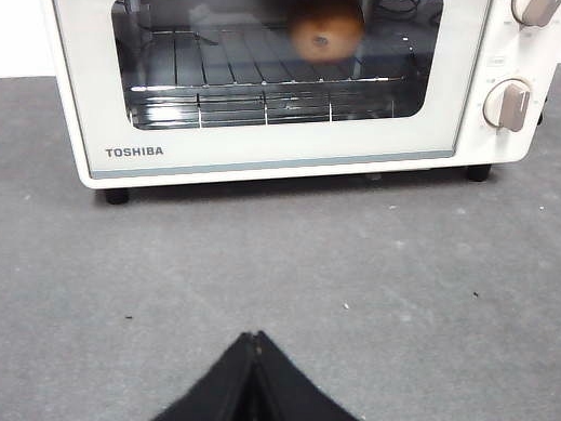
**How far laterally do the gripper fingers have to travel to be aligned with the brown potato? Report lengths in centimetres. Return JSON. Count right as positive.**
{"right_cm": 4.1}

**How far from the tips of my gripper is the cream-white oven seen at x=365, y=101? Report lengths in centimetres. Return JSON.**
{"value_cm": 29.9}

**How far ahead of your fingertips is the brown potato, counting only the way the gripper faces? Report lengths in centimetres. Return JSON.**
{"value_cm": 26.6}

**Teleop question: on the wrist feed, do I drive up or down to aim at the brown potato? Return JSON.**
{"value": "up"}

